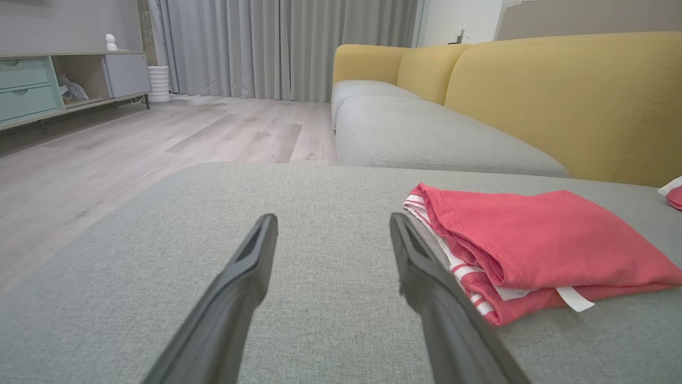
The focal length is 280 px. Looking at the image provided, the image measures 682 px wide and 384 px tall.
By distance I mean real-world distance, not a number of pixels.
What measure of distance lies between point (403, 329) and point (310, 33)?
3789 mm

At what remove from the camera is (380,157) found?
0.683 metres

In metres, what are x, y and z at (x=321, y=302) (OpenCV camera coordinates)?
(-0.015, 0.084, 0.212)

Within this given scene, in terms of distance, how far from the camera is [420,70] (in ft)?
6.871

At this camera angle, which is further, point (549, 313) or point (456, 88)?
point (456, 88)

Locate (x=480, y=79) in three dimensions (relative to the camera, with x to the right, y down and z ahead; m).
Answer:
(0.625, -0.504, 1.285)

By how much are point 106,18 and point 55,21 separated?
1.924ft

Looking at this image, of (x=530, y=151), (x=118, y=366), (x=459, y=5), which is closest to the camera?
(x=118, y=366)

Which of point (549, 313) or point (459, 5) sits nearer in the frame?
point (549, 313)

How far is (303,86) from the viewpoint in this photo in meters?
3.632

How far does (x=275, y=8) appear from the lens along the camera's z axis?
326.8 centimetres

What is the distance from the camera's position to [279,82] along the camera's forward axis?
3597 mm

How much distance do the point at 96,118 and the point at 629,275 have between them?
3.038 m

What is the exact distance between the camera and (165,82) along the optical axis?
286.9 centimetres

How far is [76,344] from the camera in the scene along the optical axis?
17.1 centimetres

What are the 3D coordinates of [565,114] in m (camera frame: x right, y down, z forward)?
(0.635, -0.220, 0.800)

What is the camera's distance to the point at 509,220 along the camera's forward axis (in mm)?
264

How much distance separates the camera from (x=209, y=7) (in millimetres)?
3223

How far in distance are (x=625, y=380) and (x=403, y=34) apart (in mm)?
3906

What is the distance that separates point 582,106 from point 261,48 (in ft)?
11.396

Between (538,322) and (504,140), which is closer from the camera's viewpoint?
(538,322)

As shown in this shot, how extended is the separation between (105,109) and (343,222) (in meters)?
3.208

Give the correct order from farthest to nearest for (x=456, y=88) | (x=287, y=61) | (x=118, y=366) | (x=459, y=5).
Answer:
(x=287, y=61) → (x=459, y=5) → (x=456, y=88) → (x=118, y=366)
